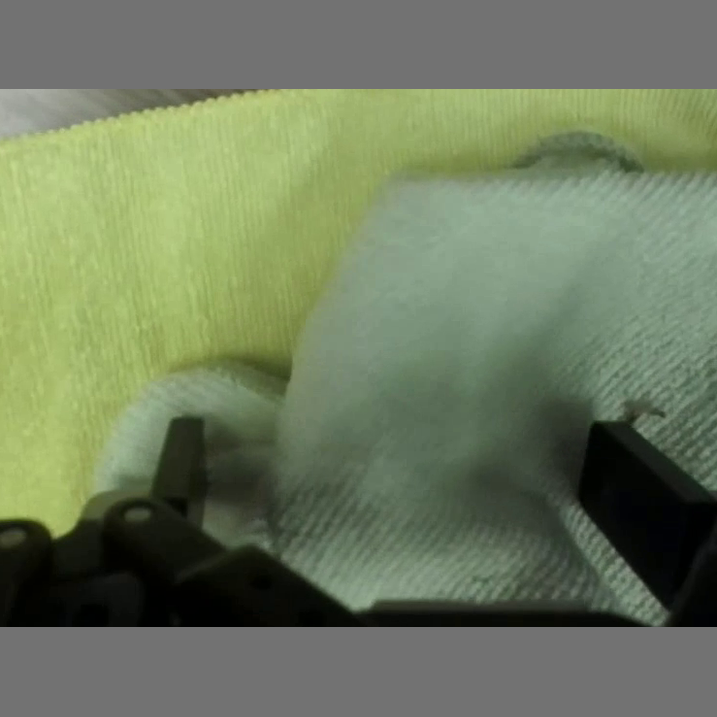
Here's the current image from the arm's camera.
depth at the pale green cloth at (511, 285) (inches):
6.3
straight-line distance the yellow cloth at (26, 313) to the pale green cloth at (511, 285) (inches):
4.5
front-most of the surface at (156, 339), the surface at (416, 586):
surface at (416, 586)
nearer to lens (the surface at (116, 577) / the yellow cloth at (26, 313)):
surface at (116, 577)
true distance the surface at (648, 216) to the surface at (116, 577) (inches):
5.2
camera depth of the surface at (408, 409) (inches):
6.1
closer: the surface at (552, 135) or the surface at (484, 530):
surface at (484, 530)
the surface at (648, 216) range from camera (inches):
6.5
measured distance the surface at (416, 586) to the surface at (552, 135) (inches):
4.3
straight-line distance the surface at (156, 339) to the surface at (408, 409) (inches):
2.5
